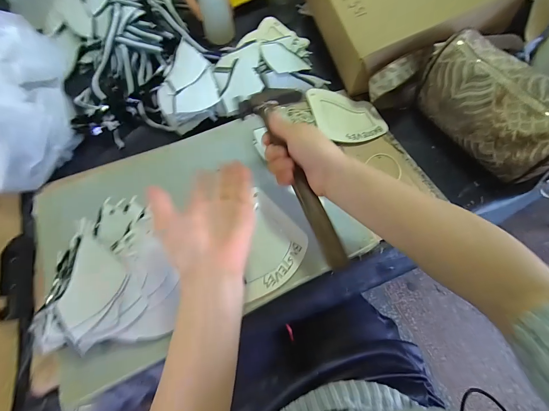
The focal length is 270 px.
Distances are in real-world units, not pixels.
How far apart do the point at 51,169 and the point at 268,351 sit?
45.3 cm

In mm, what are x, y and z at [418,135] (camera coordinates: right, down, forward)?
(266, -130, 496)

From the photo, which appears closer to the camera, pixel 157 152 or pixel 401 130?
pixel 157 152

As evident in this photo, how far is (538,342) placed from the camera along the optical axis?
0.20m

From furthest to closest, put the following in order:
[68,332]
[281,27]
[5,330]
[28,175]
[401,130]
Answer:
[281,27] > [401,130] > [28,175] > [5,330] > [68,332]

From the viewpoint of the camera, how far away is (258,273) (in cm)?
33.9

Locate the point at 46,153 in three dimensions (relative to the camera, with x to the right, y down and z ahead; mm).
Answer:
(-345, -79, 408)

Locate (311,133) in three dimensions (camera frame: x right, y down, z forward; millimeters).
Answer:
(40, -78, 290)

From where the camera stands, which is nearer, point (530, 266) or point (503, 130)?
point (530, 266)

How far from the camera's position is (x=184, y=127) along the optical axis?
1.634 feet

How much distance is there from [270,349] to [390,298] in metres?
0.80

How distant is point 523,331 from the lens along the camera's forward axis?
214 millimetres

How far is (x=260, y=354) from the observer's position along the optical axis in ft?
1.38

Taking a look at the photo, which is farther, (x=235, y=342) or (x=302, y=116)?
(x=302, y=116)

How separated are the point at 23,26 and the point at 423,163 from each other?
0.66 metres

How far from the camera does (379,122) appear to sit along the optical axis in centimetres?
47.3

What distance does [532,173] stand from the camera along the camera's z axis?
1.267ft

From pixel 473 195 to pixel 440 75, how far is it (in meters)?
0.20

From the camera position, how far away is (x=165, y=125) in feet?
1.62

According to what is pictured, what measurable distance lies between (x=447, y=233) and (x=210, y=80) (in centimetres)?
42.5

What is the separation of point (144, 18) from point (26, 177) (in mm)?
390

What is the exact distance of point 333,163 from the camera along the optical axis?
28.2cm

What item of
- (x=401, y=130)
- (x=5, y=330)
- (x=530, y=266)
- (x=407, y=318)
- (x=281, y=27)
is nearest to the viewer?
(x=530, y=266)
